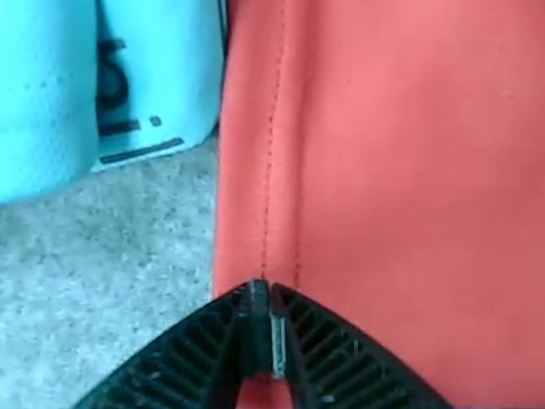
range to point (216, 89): 12 cm.
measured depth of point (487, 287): 13 cm.
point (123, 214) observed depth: 14 cm.
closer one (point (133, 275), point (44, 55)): Point (44, 55).
